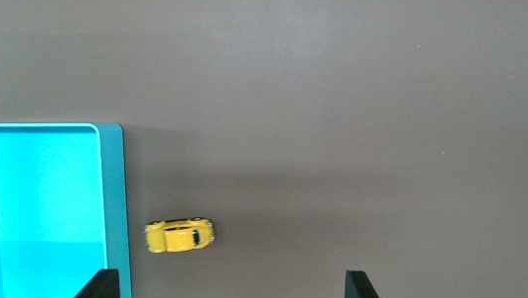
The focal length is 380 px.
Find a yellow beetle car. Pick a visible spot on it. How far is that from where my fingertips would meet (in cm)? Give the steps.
Where the fingertips would meet: at (234, 279), depth ≈ 16.4 cm
Yellow beetle car: at (179, 235), depth ≈ 56.1 cm
Ahead = object depth - fingertip depth = 56.1 - 16.4 = 39.7 cm
Right of the fingertips ≈ -10.5 cm
Down from the fingertips ≈ 8.6 cm
Distance = √(ahead² + right² + down²) = √(39.7² + (-10.5)² + 8.6²) = 42.0 cm
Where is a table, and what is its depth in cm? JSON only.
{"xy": [334, 41], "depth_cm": 56.9}
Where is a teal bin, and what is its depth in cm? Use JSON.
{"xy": [112, 219], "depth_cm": 55.5}
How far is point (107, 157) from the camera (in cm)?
54.1
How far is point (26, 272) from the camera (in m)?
0.638
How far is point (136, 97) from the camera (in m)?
0.593
